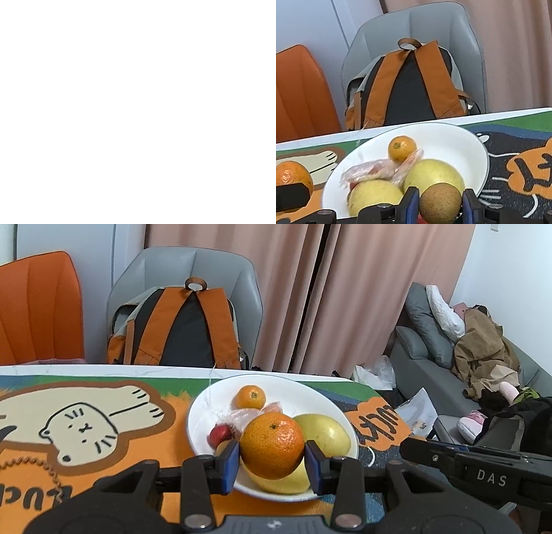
The small tangerine at <402, 148> lies at roughly thirty-six centimetres from the camera.
In this image, the depth of the small brown round fruit at <441, 204> is roughly twelve centimetres.
From the small tangerine at <402, 148> to the small brown round fruit at <441, 204> it is twenty-four centimetres.
In camera coordinates, pixel <505, 32> has a depth of one hundred thirty-five centimetres.
Of pixel <543, 196> and pixel <501, 56>, the more distant from the viewpoint is pixel <501, 56>.
The straight-line distance between pixel <486, 142> and pixel <314, 22> is ninety-five centimetres.
